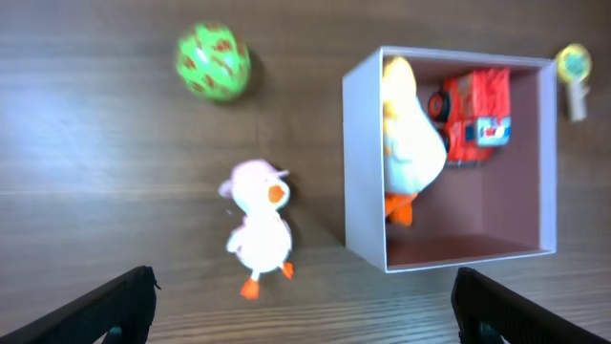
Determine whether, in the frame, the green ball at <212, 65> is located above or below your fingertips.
above
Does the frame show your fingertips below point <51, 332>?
no
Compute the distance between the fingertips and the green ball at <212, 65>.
21.7 centimetres
